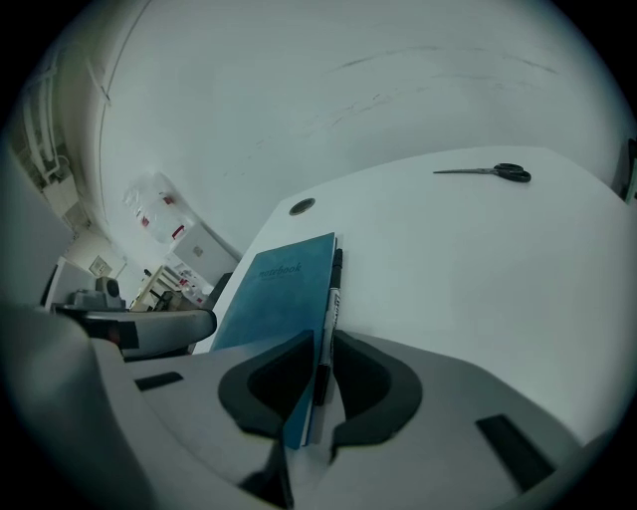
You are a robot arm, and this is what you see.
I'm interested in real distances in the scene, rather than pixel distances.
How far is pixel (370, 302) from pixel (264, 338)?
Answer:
roughly 109 mm
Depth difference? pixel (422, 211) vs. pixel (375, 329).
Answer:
roughly 60 mm
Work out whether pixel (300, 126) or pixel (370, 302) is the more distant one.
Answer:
pixel (300, 126)
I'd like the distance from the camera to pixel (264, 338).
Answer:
roughly 135 mm
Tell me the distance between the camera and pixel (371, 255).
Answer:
roughly 158 mm
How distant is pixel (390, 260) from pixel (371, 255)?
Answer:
roughly 22 mm
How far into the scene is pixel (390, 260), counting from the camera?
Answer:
roughly 143 mm
